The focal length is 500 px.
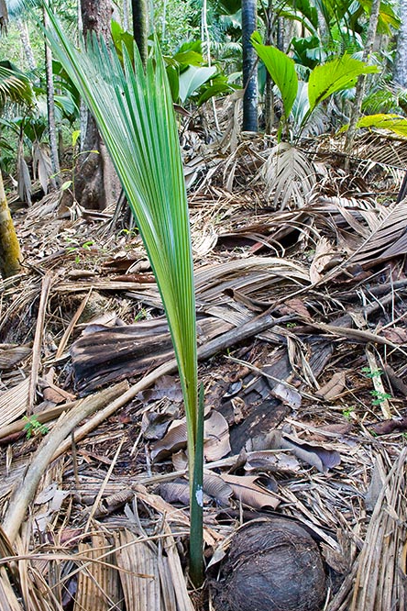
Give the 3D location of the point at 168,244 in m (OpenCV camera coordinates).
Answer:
(-0.05, -0.09, 0.73)

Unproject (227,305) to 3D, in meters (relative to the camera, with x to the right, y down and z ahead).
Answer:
(0.09, 0.00, 1.89)

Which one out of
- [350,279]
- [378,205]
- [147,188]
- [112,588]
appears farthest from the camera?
[378,205]

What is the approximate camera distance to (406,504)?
43.1 inches

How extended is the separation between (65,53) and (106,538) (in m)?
0.93

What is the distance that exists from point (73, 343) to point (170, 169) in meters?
1.20

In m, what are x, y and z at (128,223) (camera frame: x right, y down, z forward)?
(-0.44, -0.48, 2.90)

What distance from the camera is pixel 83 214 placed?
3.36m

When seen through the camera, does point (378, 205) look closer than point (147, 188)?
No

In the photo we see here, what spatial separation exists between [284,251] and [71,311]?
0.97 metres

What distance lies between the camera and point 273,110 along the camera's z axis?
14.3 ft

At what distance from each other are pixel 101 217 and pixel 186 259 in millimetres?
2674

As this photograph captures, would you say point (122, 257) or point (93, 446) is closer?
point (93, 446)

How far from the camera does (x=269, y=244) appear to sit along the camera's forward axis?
2.26 meters

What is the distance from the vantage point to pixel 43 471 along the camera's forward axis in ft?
4.17

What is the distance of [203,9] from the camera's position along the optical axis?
8329mm

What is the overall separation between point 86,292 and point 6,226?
616 mm

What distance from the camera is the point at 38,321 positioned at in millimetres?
2012

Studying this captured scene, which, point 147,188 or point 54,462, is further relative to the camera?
point 54,462

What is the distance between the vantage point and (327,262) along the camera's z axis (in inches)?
79.9

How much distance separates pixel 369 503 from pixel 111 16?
12.0 ft

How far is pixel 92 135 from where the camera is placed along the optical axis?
146 inches

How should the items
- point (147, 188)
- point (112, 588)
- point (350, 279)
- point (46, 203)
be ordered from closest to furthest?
point (147, 188) → point (112, 588) → point (350, 279) → point (46, 203)
